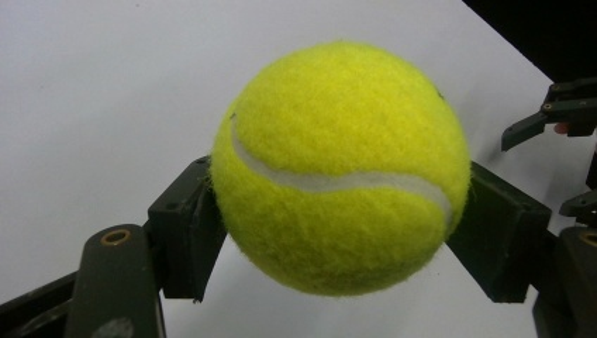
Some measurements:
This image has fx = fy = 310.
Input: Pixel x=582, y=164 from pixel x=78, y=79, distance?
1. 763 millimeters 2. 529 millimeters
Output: 2.
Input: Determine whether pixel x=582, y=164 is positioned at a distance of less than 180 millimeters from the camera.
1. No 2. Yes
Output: 1.
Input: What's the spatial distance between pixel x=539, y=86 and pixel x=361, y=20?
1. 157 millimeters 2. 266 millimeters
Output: 2.
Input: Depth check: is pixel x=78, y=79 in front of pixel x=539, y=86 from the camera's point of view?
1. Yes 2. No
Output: 1.
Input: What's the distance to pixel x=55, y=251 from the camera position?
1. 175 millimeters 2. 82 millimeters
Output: 1.
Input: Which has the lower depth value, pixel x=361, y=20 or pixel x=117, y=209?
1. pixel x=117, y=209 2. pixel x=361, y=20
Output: 1.
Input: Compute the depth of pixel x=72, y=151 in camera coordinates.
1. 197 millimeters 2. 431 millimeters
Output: 1.
